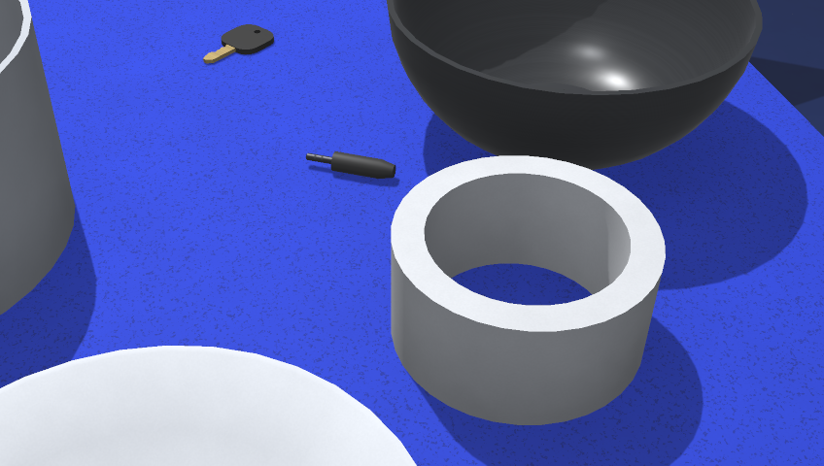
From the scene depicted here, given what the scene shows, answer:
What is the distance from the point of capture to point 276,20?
23.15 inches

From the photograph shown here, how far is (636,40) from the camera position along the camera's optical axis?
0.524 metres

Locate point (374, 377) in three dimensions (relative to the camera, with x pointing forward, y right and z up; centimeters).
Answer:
(36.9, -1.4, -5.5)

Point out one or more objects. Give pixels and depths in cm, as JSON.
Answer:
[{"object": "plug", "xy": [357, 164], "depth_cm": 46.2}, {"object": "bowl", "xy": [574, 61], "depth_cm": 53.5}]

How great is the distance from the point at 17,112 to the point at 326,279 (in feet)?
0.451

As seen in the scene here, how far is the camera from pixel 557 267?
414 mm

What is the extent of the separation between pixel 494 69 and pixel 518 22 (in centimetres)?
3.2

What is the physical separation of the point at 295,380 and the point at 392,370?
47mm

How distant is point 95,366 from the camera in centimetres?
34.2

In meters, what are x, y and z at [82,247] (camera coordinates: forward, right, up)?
(0.426, -0.144, -0.006)

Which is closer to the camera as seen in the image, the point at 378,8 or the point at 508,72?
the point at 508,72

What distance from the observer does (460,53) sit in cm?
52.0

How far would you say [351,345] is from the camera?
1.254 feet

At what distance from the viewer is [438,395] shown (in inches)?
14.17

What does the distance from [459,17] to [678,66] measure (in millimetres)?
118

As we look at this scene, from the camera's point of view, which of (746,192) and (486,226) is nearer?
(486,226)

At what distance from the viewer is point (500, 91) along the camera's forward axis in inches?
15.81

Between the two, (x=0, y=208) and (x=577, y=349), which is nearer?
(x=577, y=349)
